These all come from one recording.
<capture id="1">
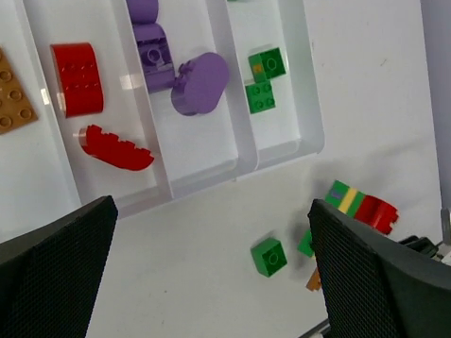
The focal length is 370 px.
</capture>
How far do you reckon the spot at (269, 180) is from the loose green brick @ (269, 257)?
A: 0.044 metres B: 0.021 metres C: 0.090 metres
C
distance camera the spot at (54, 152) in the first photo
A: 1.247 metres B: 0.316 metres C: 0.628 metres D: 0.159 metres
B
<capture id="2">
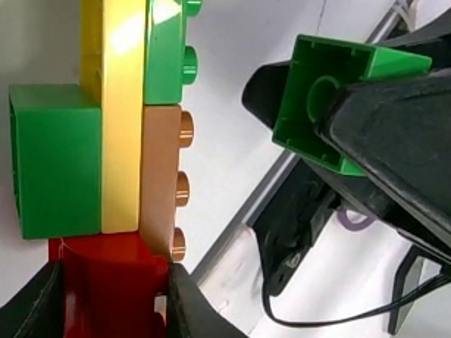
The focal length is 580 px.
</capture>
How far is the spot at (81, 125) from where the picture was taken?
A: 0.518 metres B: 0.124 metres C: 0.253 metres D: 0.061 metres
B
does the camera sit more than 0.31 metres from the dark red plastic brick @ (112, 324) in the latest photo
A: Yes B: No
B
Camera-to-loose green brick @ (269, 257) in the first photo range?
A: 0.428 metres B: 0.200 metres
A
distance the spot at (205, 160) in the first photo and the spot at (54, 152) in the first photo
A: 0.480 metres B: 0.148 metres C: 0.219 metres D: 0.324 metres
B
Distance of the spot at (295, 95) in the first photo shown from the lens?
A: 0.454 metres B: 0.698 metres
A
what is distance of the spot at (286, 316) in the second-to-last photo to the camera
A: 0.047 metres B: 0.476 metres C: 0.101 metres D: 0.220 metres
B
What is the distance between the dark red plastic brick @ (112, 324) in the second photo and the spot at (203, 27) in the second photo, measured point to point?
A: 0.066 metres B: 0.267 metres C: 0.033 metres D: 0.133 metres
D
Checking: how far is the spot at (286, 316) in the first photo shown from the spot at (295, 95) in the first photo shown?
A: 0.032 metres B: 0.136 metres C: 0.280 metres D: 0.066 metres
C
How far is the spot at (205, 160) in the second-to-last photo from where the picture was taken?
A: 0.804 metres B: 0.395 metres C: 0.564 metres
B
